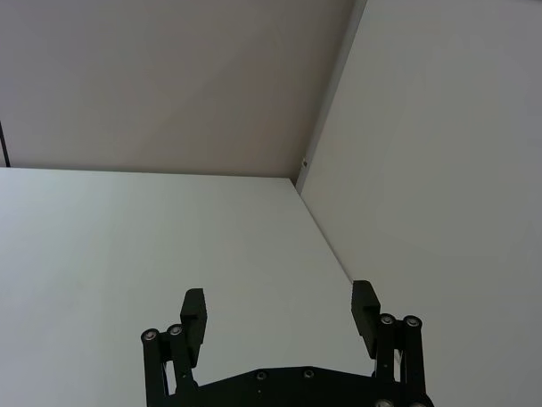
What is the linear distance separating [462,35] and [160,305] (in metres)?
0.38

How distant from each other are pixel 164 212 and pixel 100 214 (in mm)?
78

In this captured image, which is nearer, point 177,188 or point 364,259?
point 364,259

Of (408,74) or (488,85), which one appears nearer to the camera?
(488,85)

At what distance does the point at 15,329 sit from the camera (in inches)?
11.91

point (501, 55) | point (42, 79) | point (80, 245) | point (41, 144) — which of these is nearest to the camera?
point (501, 55)

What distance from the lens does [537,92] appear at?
9.74 inches

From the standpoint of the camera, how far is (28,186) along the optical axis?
444 millimetres

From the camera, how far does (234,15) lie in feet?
1.42

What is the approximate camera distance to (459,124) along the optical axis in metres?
0.30

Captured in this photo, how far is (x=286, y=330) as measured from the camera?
36.9 centimetres

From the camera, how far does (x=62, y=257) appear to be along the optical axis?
373 mm

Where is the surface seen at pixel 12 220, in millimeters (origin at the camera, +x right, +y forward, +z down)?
(-296, 395, 19)

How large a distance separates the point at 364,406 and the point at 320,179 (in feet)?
1.42

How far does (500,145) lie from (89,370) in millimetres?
380

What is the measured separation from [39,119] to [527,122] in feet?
1.70

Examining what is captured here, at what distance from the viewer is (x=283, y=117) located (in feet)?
1.76

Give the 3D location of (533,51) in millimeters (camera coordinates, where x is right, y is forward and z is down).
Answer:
(186, 249, -108)

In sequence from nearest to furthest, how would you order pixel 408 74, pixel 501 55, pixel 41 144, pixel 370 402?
pixel 370 402, pixel 501 55, pixel 408 74, pixel 41 144

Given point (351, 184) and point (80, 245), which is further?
point (351, 184)

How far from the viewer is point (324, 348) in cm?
36.3

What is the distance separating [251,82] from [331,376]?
1.448 ft

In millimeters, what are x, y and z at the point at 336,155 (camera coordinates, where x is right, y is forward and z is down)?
(90, 483, -65)
